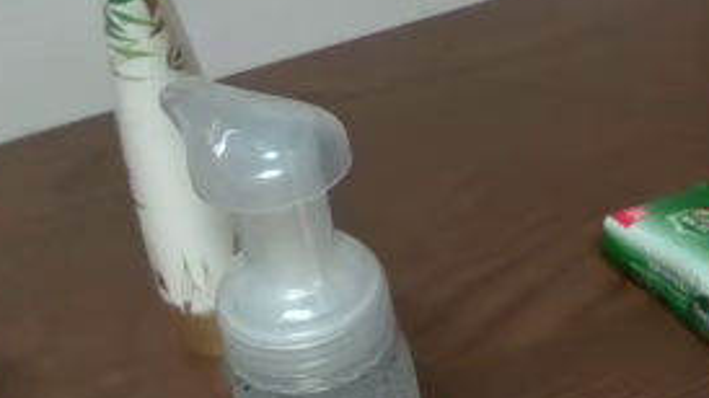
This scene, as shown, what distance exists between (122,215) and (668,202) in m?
0.287

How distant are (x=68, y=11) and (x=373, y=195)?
26.7 cm

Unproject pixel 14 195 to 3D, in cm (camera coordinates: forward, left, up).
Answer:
(52.1, 22.1, 0.2)

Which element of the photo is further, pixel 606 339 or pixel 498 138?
pixel 498 138

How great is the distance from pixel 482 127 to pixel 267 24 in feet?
0.668

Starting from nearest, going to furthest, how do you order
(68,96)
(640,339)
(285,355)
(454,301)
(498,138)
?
(285,355)
(640,339)
(454,301)
(498,138)
(68,96)

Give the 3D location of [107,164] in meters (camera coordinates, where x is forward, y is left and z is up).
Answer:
(0.538, 0.163, 0.023)

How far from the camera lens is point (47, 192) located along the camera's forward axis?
51.7cm

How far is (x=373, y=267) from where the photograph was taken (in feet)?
0.637

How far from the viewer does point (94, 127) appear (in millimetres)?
587

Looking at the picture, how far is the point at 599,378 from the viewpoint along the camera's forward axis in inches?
13.07

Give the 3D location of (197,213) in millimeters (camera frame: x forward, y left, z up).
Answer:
(330, 63, -6)

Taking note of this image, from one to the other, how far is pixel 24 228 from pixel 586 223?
313 mm

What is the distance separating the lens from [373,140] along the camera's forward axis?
0.514m

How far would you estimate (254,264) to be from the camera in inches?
7.32

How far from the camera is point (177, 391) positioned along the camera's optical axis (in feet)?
1.154

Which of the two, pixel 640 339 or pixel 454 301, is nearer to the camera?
pixel 640 339

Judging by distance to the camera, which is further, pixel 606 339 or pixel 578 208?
pixel 578 208

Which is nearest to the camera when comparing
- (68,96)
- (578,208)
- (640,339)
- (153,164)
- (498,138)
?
(153,164)

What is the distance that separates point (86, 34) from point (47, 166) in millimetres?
102

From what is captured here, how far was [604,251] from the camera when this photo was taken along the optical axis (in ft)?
1.299

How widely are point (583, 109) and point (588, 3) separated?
0.558 feet

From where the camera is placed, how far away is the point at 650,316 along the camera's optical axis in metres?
0.357
